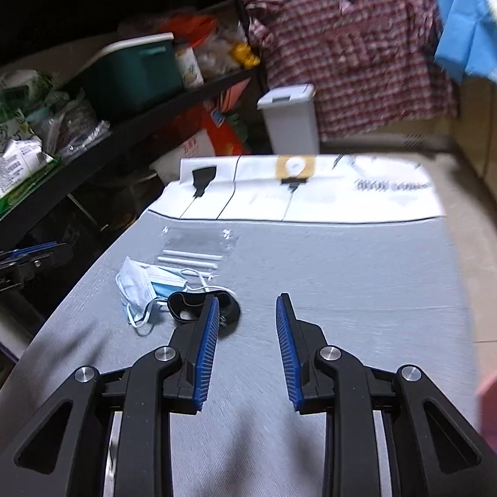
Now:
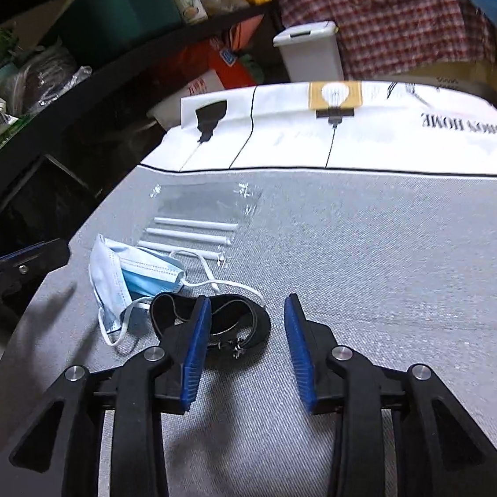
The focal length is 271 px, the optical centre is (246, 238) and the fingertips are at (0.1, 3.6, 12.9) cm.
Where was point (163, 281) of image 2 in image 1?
[175, 286]
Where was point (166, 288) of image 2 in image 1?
[177, 290]
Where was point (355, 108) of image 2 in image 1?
[308, 177]
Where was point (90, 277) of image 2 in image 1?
[121, 285]
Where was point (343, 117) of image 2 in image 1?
[299, 183]
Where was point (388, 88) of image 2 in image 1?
[334, 161]
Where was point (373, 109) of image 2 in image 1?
[320, 178]
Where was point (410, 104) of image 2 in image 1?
[348, 174]
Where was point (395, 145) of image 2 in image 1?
[334, 203]
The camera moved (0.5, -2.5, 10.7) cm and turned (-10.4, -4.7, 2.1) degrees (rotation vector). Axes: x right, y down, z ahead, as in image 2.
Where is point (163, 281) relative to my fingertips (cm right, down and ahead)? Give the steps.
Same point in image 1: (175, 286)
Lens distortion: small
Without the rotation = (175, 286) rotated by (10.4, 4.7, -2.1) degrees = (200, 238)
Parallax in y = 238 - 281 = -43 px
Pixels from centre = 238 - 238 = 0 px
Depth = (focal length * move down - pixels from centre * move ahead) / parallax = (271 * (-2.5) - 0 * 10.7) / (-43) = (-677.5 - 0) / (-43) = -677.5 / (-43) = 15.8 cm
Right of the camera: about -5.0 cm
Down from the camera: about 2.6 cm
From the fingertips = (right, down, depth) - fingertips = (-5.0, 2.6, 15.8) - (0.1, 3.6, 12.9) = (-5.1, -1.0, 2.9) cm
Would the fingertips close on that exact spot? no
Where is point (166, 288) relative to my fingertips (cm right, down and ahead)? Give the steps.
Same point in image 1: (177, 290)
Lens distortion: small
Without the rotation = (177, 290) rotated by (10.4, 4.7, -2.1) degrees = (202, 242)
Parallax in y = 242 - 288 = -46 px
Pixels from centre = 242 - 238 = 4 px
Depth = (focal length * move down - pixels from centre * move ahead) / parallax = (271 * (-2.5) - 4 * 10.7) / (-46) = (-677.5 - 42.8) / (-46) = -720.3 / (-46) = 15.7 cm
Right of the camera: about -4.9 cm
Down from the camera: about 3.0 cm
From the fingertips = (right, down, depth) - fingertips = (-4.9, 3.0, 15.7) - (0.1, 3.6, 12.9) = (-5.0, -0.6, 2.8) cm
Would the fingertips close on that exact spot? no
